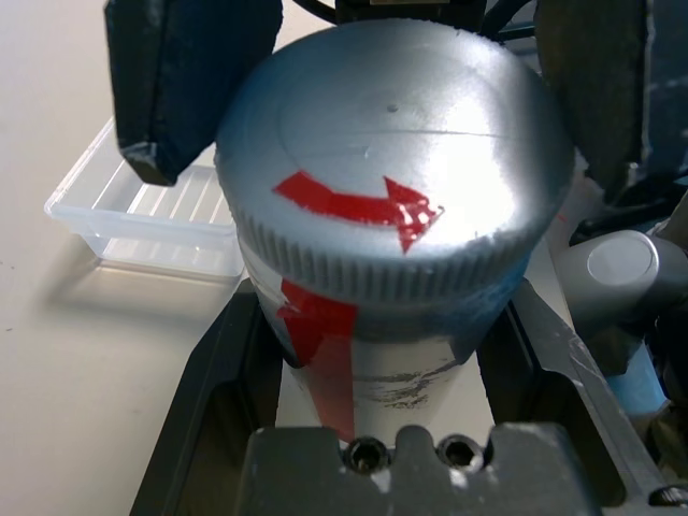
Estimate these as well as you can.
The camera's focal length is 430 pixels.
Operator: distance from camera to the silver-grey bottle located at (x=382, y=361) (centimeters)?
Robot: 7.5 cm
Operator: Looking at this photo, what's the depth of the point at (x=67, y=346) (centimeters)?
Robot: 21.6 cm
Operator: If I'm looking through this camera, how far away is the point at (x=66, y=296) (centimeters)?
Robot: 23.4 cm
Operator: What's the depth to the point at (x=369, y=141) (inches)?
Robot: 2.5 in
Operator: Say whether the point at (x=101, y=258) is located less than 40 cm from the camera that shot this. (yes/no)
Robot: Yes
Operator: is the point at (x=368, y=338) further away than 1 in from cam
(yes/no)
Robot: Yes
